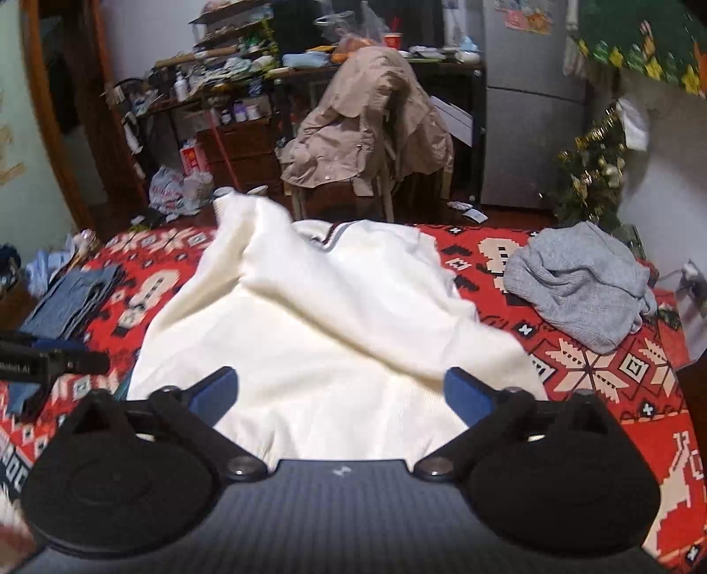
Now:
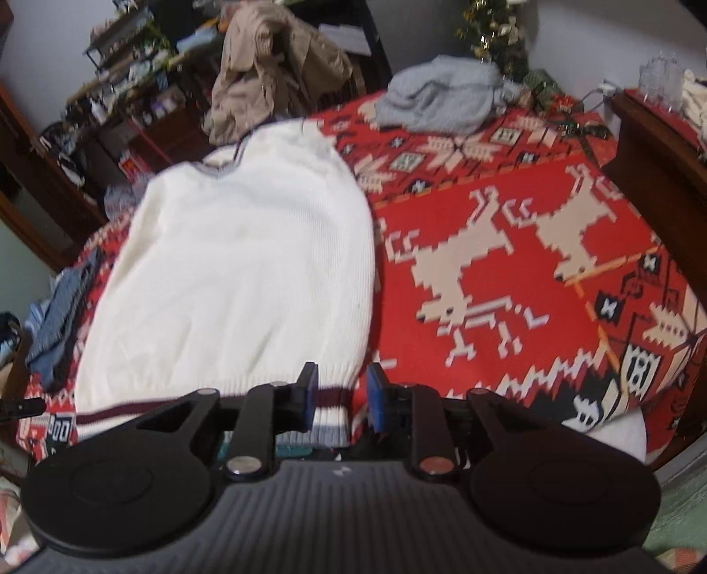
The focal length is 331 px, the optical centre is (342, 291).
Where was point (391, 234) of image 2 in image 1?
hidden
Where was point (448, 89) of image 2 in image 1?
[596, 282]
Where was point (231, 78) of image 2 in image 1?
[328, 118]
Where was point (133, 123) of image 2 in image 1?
[210, 115]
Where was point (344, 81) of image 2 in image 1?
[439, 168]
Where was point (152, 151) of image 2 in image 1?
[218, 152]
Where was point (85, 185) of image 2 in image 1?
[140, 154]
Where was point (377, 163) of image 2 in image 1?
hidden
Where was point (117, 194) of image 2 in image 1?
[168, 177]
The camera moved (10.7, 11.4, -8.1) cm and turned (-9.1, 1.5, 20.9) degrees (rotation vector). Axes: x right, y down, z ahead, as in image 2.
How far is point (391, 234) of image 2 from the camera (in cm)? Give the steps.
Match in image 1: hidden, so can't triangulate
Depth: about 29.7 cm
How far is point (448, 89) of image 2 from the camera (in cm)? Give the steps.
Match in image 1: (596, 282)
Lens distortion: too large to triangulate
Depth: about 36.3 cm
